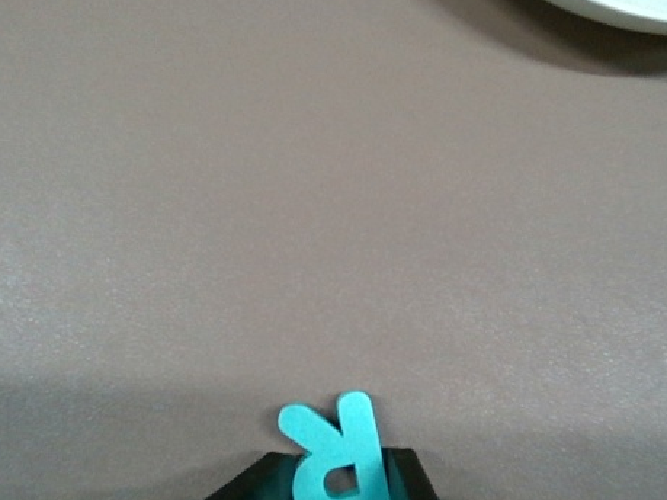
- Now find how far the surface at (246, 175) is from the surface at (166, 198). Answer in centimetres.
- About 2.4 centimetres.
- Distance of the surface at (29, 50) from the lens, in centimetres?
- It's 18.2 centimetres away.
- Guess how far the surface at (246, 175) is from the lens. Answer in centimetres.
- Depth: 17.3 centimetres.
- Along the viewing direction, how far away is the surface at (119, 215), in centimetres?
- Maybe 16.9 centimetres.
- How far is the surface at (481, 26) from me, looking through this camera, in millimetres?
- Maybe 186 millimetres.
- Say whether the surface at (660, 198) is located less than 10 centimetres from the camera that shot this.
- No.
